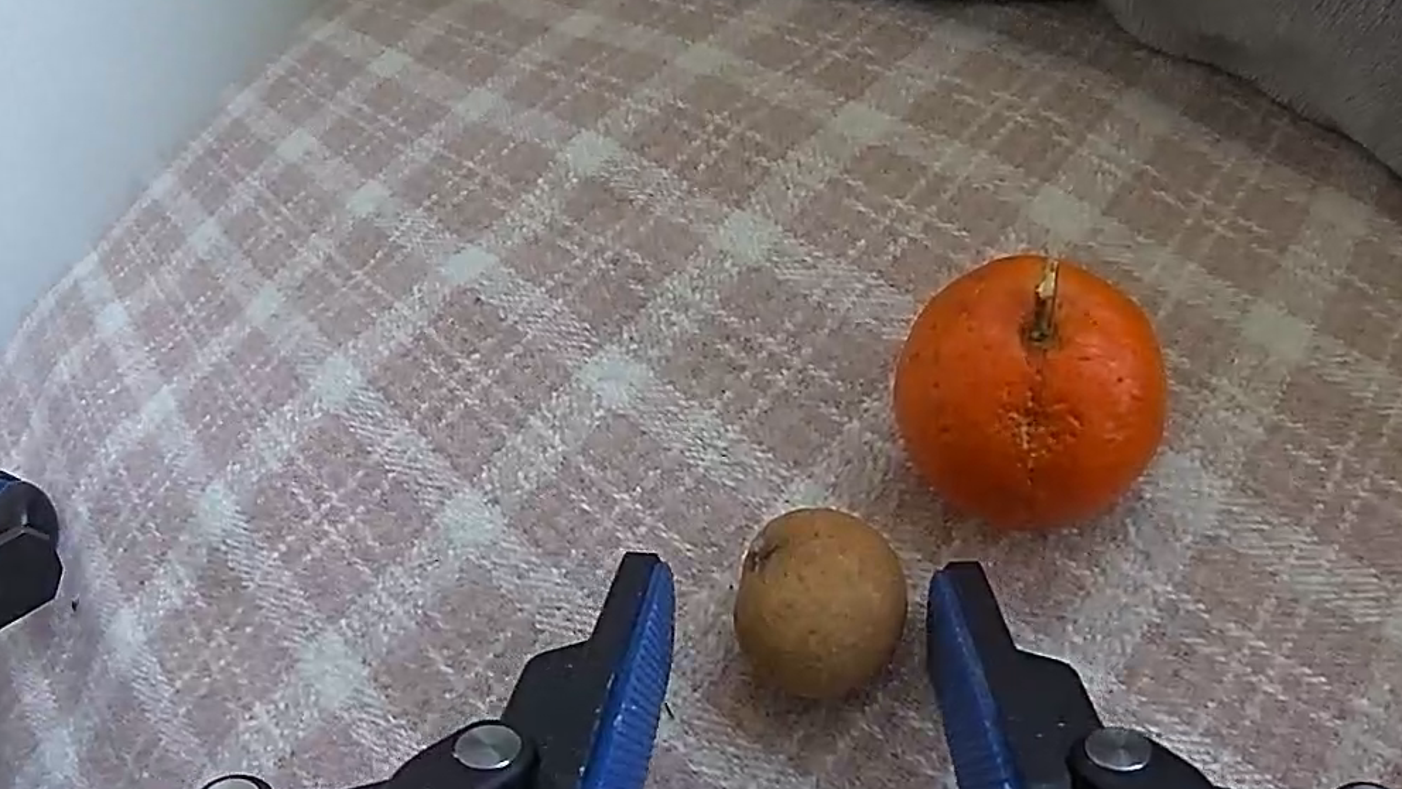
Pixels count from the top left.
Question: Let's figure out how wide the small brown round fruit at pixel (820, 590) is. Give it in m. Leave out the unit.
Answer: 0.024

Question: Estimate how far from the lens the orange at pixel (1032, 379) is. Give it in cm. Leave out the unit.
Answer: 11.4

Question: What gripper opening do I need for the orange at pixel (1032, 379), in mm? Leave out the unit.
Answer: 39

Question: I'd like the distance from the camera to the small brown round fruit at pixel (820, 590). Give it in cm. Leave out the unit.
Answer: 11.4

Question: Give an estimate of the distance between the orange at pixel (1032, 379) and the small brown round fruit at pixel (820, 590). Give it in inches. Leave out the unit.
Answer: 1.6

